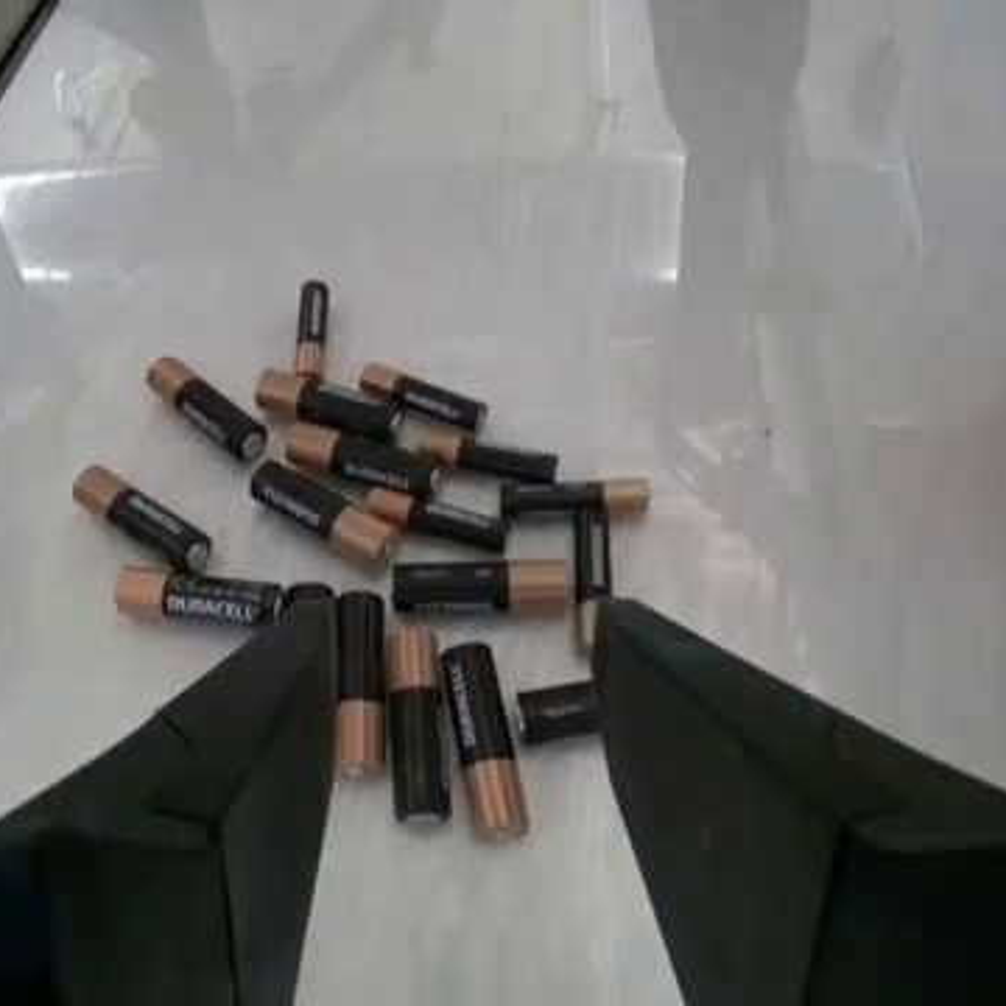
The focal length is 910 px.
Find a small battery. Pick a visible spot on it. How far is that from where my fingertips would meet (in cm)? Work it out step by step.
Where the fingertips would meet: pixel (466, 651), depth ≈ 10.9 cm
Small battery: pixel (437, 403), depth ≈ 28.8 cm
Forward = object depth − fingertip depth = 28.8 − 10.9 = 17.9 cm
Right of the fingertips ≈ 0.8 cm
Down from the fingertips ≈ -4.8 cm
Straight-line distance = √(forward² + right² + down²) = √(17.9² + 0.8² + (-4.8)²) = 18.5 cm
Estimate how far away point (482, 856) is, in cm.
22.0
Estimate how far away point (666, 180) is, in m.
0.346
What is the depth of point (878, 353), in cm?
28.9
